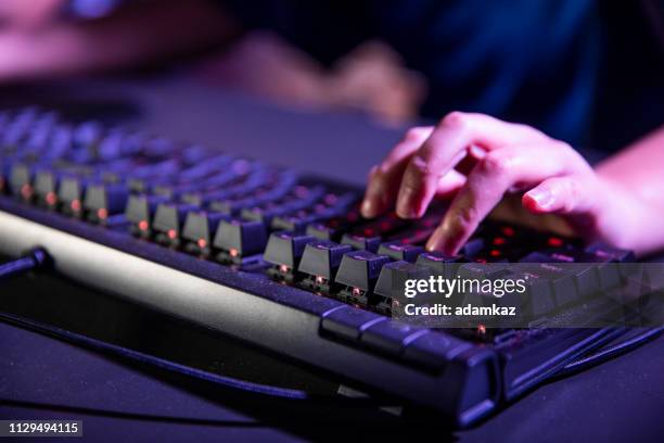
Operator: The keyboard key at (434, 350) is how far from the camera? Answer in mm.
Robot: Close to 349mm.
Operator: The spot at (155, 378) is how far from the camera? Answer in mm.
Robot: Close to 389mm.
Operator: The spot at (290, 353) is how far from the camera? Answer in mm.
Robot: Close to 378mm.
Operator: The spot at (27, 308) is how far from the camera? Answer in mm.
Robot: Close to 439mm.
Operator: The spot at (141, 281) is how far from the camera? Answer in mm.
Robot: Close to 423mm.
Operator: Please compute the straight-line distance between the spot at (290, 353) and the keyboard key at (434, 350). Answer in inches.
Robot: I'd say 2.3in.
